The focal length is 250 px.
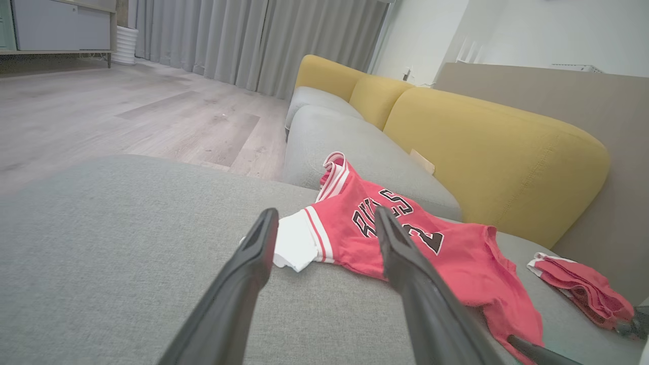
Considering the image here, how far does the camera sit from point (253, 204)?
0.365 m

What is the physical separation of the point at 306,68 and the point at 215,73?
143.5 cm

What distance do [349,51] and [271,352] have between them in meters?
3.886

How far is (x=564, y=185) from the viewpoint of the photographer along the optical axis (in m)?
0.684

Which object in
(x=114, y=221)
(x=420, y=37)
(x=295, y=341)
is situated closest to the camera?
(x=295, y=341)

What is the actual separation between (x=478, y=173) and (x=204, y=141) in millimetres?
1385

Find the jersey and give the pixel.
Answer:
(461, 266)

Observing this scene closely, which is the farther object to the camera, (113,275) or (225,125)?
(225,125)

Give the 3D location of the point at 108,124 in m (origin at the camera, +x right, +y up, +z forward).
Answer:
(-1.137, 0.366, 1.256)

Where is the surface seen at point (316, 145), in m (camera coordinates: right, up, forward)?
(-0.029, 0.163, 0.836)

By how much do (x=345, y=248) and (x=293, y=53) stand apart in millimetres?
3679

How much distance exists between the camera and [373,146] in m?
1.002

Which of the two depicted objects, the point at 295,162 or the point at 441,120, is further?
the point at 441,120

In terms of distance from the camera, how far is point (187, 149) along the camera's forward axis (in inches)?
50.51

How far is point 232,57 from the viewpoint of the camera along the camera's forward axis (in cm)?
327.9

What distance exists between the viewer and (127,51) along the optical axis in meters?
2.481

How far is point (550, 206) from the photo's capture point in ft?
2.342

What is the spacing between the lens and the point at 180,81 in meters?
2.621
